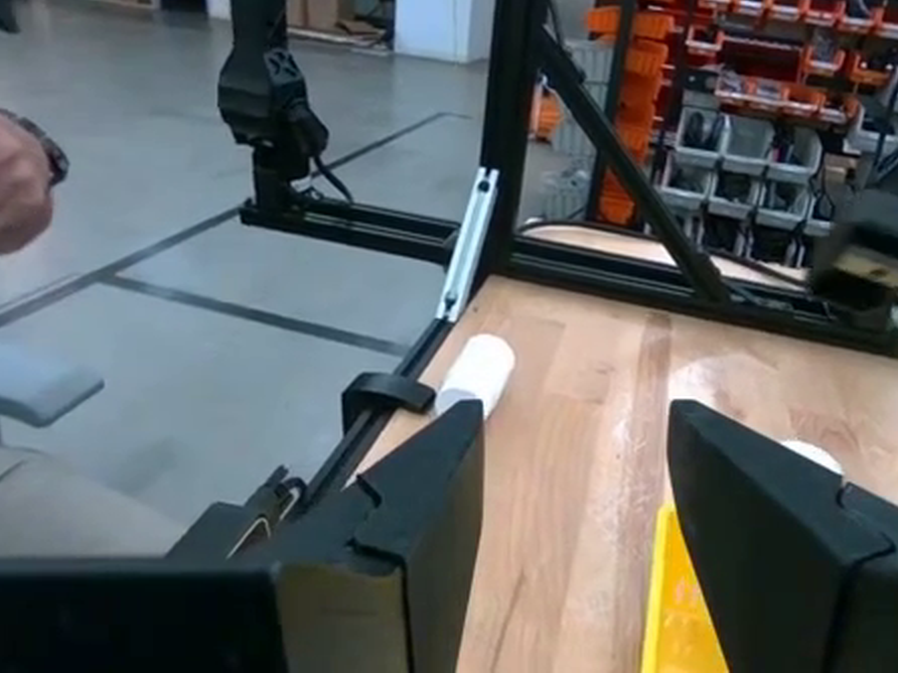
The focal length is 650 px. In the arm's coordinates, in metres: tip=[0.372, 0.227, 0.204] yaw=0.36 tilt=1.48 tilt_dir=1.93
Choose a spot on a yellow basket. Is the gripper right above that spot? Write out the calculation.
Yellow basket: pixel (679, 645)
Spot straight below the gripper: below the image
Error right in the image ≈ 0.088 m
Error up in the image ≈ 0.122 m
Image right, in the arm's axes = (cos(yaw), sin(yaw)) = (cos(0.36), sin(0.36)) = (0.936, 0.352)
Image up, in the arm's axes = (-sin(yaw), cos(yaw)) = (-0.352, 0.936)
Move = error right · image right + error up · image up = 0.088 · (0.936, 0.352) + 0.122 · (-0.352, 0.936) = (0.039, 0.145) m
Goal = tip + move = (0.372, 0.227) + (0.039, 0.145) = (0.411, 0.372) m
Distance to move = √(0.039² + 0.145²) = 0.150 m
Lined up (within 0.02 m)? 0.150 ≥ 0.02, so no
